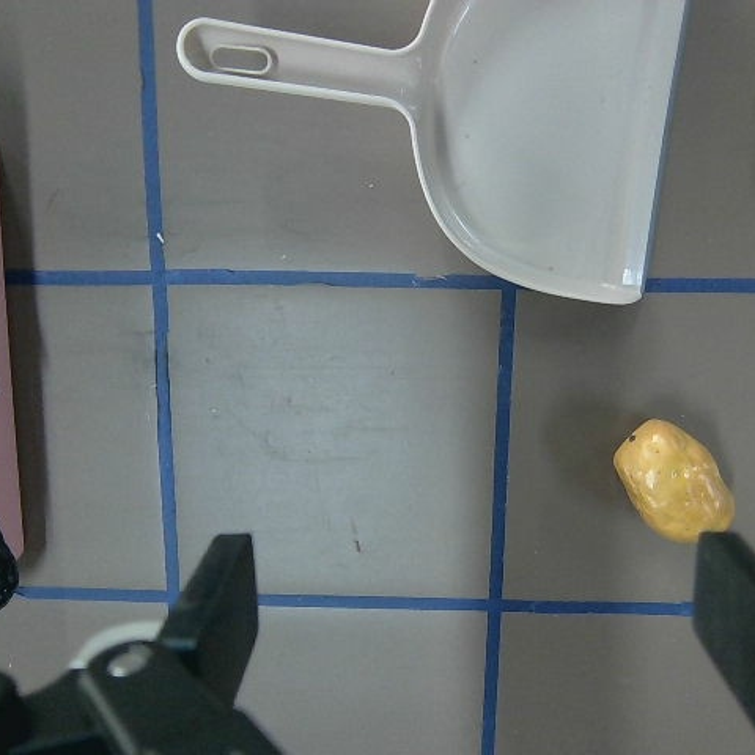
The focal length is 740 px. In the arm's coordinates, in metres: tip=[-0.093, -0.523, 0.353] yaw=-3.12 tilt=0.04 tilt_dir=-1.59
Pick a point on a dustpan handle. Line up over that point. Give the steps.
Dustpan handle: pixel (228, 54)
Spot straight below the gripper: (449, 347)
Gap right in the picture ~ -0.123 m
Gap up in the picture ~ 0.176 m
Picture right, in the arm's axes = (cos(yaw), sin(yaw)) = (cos(-3.12), sin(-3.12)) = (-1.000, -0.022)
Picture up, in the arm's axes = (-sin(yaw), cos(yaw)) = (0.022, -1.000)
Move = gap right * picture right + gap up * picture up = -0.123 * (-1.000, -0.022) + 0.176 * (0.022, -1.000) = (0.127, -0.173) m
Target = tip + move = (-0.093, -0.523) + (0.127, -0.173) = (0.034, -0.696) m
Distance to move = sqrt(0.127**2 + (-0.173)**2) = 0.215 m
Lined up to begin with (within 0.02 m)? 0.215 >= 0.02, so no
